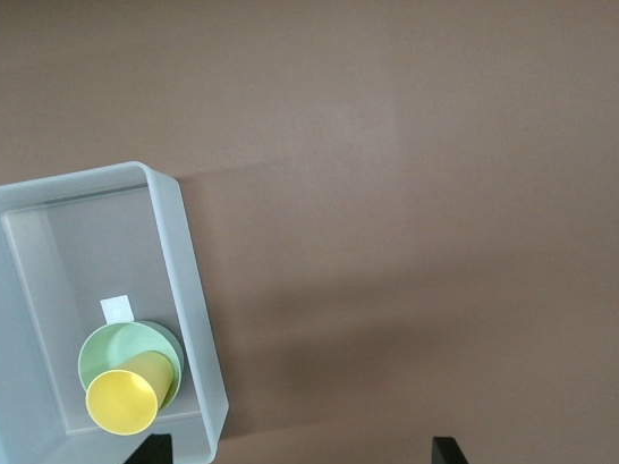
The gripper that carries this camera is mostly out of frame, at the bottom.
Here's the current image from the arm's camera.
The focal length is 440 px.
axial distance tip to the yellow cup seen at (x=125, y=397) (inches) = 12
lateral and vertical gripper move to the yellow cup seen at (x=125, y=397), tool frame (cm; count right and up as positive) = (-22, -10)
